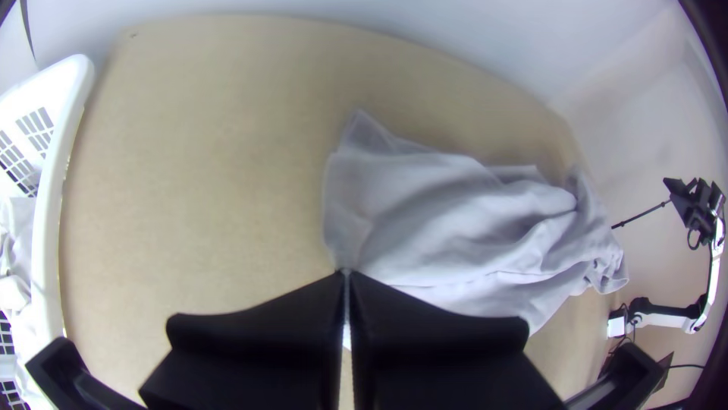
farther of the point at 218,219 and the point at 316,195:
The point at 316,195.
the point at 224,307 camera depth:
139 mm.
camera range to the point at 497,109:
369 mm.
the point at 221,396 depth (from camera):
32 mm.
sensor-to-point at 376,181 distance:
164 mm.
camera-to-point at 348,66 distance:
254 mm.
